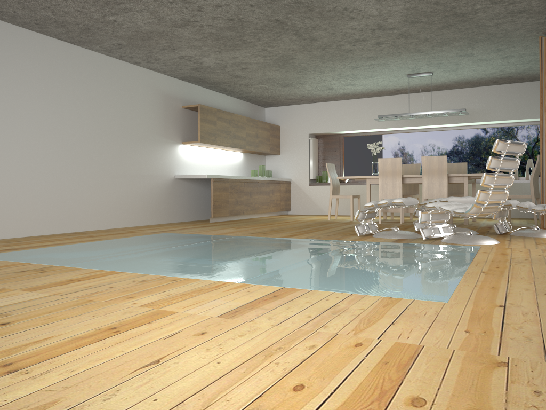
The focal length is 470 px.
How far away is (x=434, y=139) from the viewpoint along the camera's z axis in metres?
9.64

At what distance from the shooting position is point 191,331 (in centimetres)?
173

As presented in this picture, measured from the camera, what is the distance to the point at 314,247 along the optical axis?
4305mm

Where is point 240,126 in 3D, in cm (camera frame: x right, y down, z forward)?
(-63, -125, 921)

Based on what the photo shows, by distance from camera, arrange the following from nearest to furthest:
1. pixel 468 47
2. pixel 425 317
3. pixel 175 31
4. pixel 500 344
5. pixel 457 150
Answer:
pixel 500 344 < pixel 425 317 < pixel 175 31 < pixel 468 47 < pixel 457 150

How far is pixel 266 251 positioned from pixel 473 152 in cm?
675

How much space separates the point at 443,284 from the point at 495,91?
7347 mm

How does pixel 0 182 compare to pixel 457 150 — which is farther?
pixel 457 150

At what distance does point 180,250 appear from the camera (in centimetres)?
418

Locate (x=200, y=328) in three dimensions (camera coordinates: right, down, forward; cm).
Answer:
(-27, 51, 177)

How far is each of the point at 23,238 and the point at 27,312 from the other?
380cm

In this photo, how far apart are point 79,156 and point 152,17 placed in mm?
2160

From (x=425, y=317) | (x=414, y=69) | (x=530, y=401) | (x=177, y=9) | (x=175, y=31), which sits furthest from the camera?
(x=414, y=69)

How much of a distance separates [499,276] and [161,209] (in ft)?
19.1

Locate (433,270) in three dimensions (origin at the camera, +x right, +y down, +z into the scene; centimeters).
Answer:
(102, 51, 302)

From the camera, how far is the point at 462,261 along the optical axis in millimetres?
3397

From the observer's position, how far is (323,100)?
395 inches

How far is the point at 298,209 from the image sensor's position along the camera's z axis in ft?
34.6

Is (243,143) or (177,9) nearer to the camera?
(177,9)

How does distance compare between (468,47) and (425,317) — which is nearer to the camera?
(425,317)

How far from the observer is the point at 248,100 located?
10040 mm

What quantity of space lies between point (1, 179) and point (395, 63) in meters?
5.55

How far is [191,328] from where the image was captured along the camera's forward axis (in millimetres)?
1767
